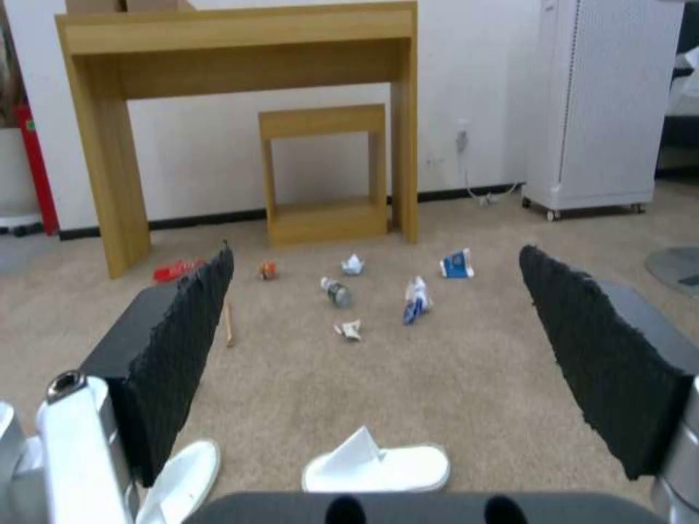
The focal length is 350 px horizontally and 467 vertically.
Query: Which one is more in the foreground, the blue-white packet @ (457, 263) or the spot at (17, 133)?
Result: The blue-white packet @ (457, 263)
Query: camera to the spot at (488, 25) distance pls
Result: 2.07m
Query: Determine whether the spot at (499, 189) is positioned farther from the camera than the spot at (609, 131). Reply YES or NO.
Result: YES
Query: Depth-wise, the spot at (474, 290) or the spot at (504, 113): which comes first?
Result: The spot at (474, 290)
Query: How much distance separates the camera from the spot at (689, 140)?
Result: 2.27m
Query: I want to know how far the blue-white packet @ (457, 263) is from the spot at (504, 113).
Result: 1.27m
